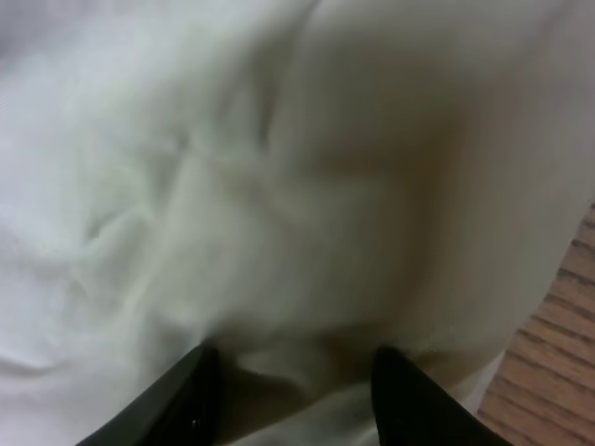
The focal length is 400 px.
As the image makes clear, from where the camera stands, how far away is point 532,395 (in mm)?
129

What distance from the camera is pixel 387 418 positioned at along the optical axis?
3.29 inches

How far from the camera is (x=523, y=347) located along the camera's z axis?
0.419ft

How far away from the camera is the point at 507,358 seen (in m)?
0.130

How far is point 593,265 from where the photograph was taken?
120 mm
